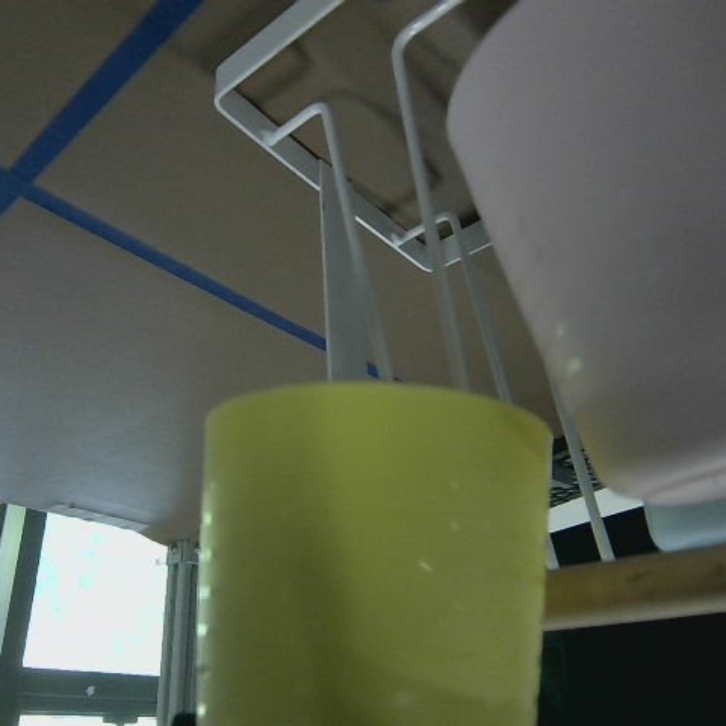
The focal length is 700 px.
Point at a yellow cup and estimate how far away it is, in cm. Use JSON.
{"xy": [368, 561], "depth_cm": 8.3}
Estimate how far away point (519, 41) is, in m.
0.125
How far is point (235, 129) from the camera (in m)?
0.255
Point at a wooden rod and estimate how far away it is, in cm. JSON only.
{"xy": [657, 583], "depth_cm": 14.5}
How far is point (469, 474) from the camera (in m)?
0.088
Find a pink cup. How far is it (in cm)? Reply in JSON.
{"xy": [626, 227], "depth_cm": 10.8}
